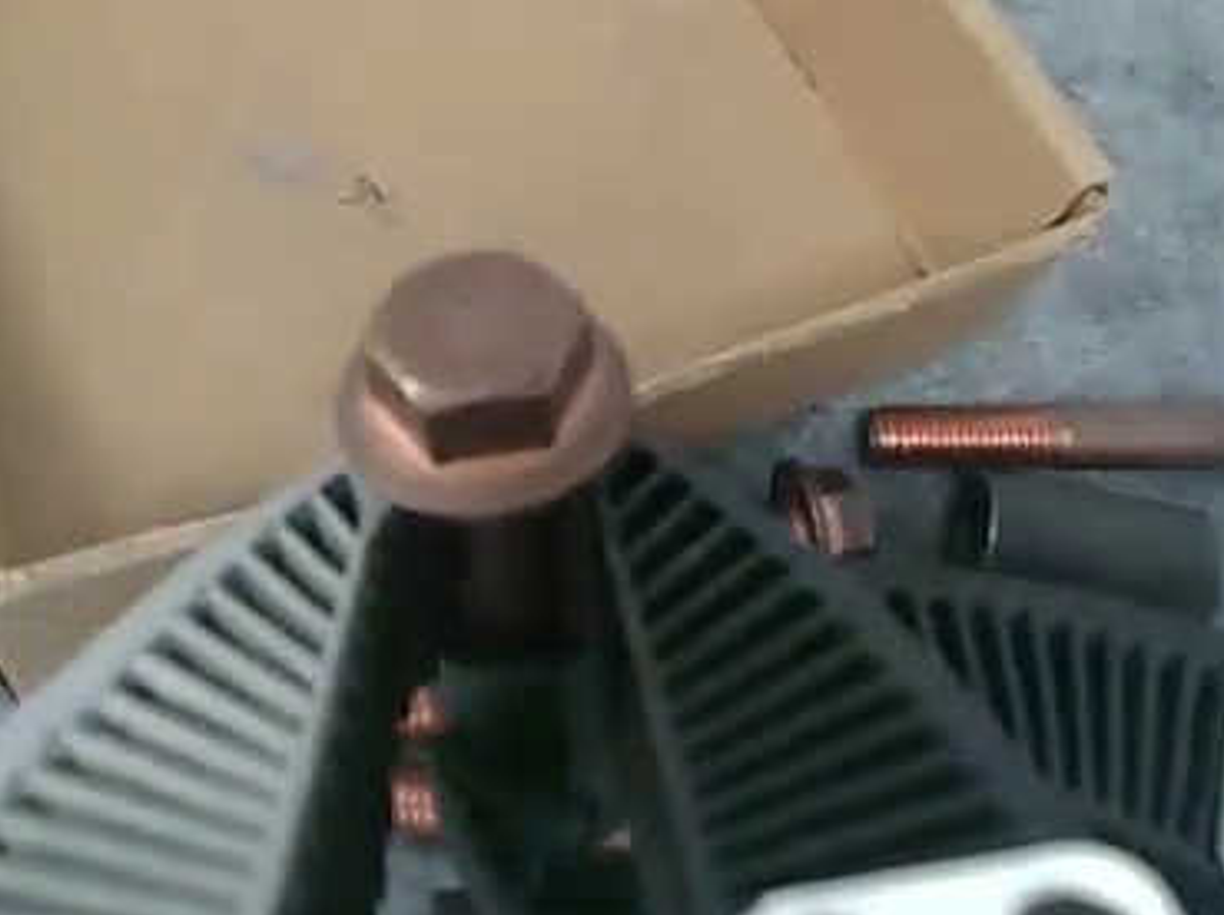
Q1. width of the copper-coloured hex-head bolt @ (485, 386)? Tell me briefly.
A1. About 21 millimetres.

Q2. How distant is the cardboard box @ (154, 44) from the copper-coloured hex-head bolt @ (485, 386)? Tell me briefly.
A2. Around 161 millimetres.

Q3. Estimate how far from the lens the copper-coloured hex-head bolt @ (485, 386) is. Tell me briefly.
A3. Somewhere near 101 millimetres.

Q4. For this image, determine the depth of the cardboard box. Tell me briefly.
A4. The depth is 241 millimetres.

